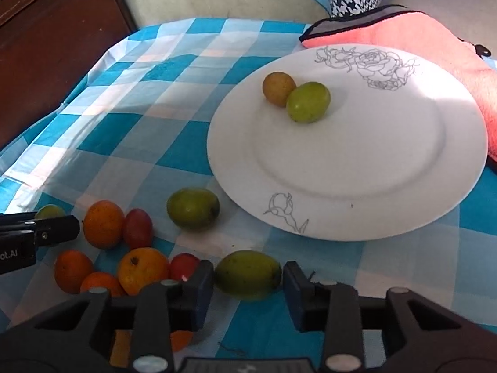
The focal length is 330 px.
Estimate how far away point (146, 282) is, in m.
0.17
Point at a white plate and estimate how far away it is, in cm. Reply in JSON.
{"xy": [395, 153], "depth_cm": 20.0}
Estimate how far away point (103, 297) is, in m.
0.08
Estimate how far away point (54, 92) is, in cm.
38.5
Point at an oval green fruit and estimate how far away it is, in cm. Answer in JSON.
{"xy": [193, 208], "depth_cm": 19.3}
